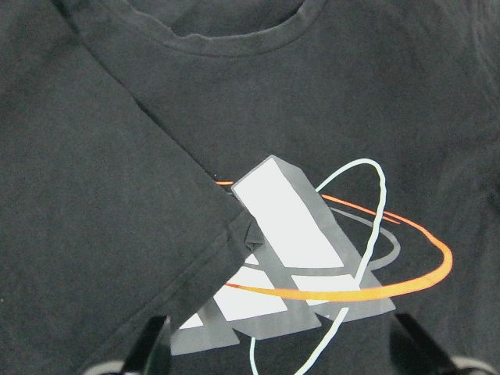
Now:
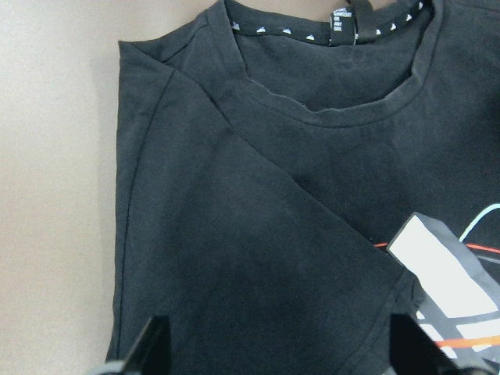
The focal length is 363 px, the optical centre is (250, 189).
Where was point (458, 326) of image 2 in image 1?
[294, 277]
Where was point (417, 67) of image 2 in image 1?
[306, 8]
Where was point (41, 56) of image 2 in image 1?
out of view
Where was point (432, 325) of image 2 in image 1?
[265, 272]
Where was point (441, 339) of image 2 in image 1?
[272, 287]
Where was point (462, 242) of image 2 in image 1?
[317, 192]
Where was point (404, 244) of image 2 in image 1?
[251, 186]
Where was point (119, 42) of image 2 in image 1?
out of view
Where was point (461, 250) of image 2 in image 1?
[315, 200]
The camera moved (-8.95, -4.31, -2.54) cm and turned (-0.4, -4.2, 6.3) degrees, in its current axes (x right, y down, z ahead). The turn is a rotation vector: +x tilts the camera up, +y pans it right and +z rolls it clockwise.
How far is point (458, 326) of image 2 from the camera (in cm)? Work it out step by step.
In image 1: (294, 277)
Lens distortion: small
Corrected for the turn = (294, 277) rotated by (0.4, 4.2, -6.3) degrees = (331, 269)
Disparity in x = 331 − 458 = -127 px
Pixels from centre = 331 − 250 = 81 px
Depth = (focal length × move right − pixels from centre × move ahead) ÷ disparity = (363 × (-8.95) − 81 × (-2.54)) ÷ (-127) = (-3248.85 − (-205.74)) ÷ (-127) = -3043.11 ÷ (-127) = 24.0 cm
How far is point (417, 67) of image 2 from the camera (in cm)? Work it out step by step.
In image 1: (306, 8)
Lens distortion: small
Corrected for the turn = (306, 8) rotated by (0.4, 4.2, -6.3) degrees = (313, -4)
Disparity in x = 313 − 417 = -104 px
Pixels from centre = 313 − 250 = 63 px
Depth = (focal length × move right − pixels from centre × move ahead) ÷ disparity = (363 × (-8.95) − 63 × (-2.54)) ÷ (-104) = (-3248.85 − (-160.02)) ÷ (-104) = -3088.83 ÷ (-104) = 29.7 cm
